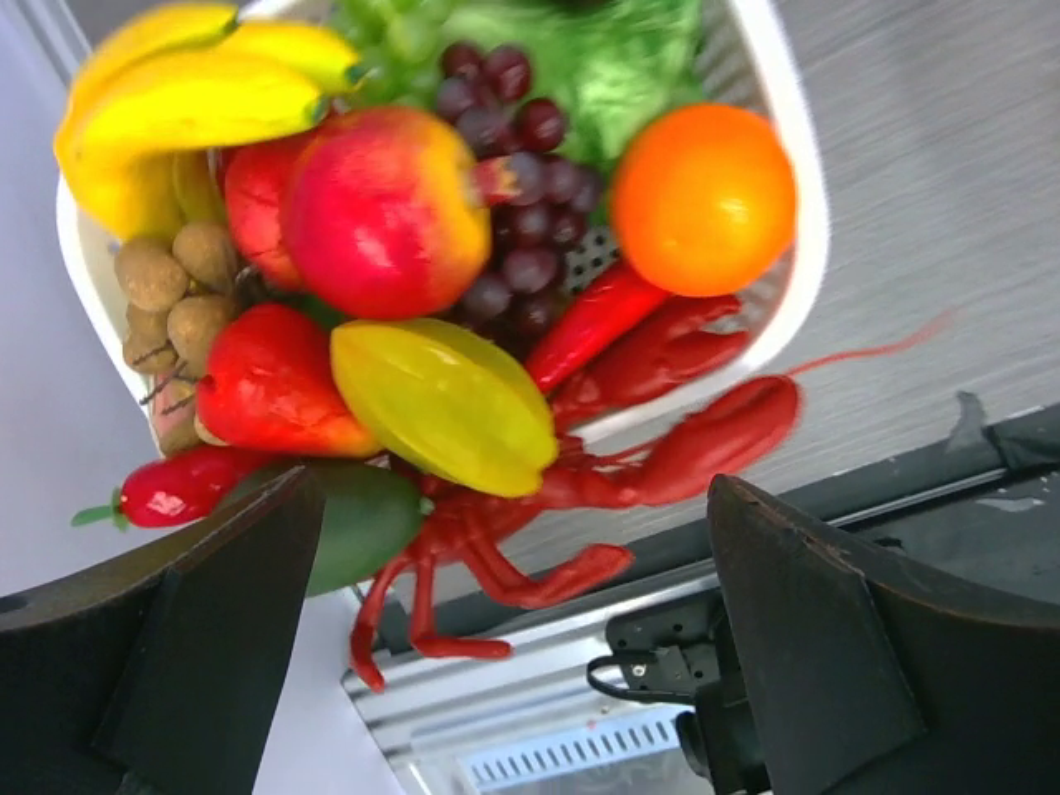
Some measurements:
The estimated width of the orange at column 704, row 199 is seven centimetres.
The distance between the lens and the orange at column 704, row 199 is twenty-four centimetres.
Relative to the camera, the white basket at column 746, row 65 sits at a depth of twenty-seven centimetres.
